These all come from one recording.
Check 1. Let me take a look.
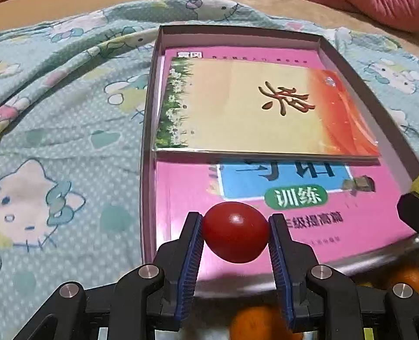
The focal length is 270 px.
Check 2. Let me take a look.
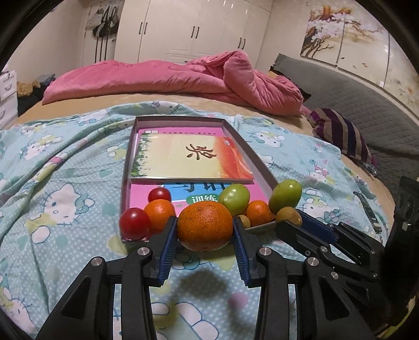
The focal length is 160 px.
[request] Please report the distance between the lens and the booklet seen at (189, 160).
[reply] about 276 mm
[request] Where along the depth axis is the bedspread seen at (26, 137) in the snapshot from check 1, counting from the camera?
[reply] about 204 mm
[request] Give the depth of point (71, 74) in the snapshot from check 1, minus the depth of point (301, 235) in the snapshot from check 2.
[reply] 146 mm
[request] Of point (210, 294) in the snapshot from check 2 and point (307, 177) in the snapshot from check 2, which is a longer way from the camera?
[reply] point (307, 177) in the snapshot from check 2
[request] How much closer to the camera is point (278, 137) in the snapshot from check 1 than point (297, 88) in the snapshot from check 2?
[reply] 528 mm
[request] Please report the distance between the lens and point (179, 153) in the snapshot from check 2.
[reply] about 284 mm
